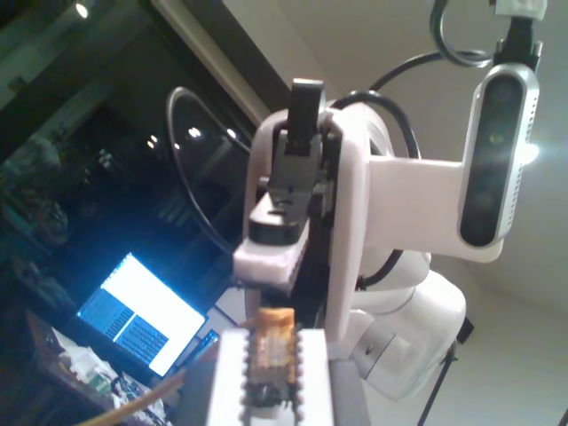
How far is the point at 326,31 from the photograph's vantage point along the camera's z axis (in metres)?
2.376

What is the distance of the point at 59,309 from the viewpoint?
229.3cm

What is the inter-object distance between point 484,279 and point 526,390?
72.4 centimetres

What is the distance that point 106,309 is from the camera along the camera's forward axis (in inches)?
76.03

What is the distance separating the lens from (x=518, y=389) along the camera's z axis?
8.668ft

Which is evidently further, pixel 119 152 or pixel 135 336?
pixel 119 152

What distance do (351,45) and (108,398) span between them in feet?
5.469

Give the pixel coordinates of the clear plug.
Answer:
(271,324)

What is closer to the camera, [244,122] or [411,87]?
[411,87]

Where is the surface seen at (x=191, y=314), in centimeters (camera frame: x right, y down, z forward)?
(-36.2, 37.6, 209.3)

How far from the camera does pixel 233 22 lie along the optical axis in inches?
94.38

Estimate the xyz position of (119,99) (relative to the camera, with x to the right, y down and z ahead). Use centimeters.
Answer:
(-90.3, -63.9, 296.8)

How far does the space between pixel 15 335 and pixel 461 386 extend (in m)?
2.122

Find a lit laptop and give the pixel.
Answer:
[141,320]

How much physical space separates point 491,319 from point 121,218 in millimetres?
2144

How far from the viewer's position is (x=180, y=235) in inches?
121.52

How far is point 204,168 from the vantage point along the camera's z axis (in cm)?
306.4

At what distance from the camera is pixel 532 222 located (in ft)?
8.185

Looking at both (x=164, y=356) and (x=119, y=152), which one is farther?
(x=119, y=152)
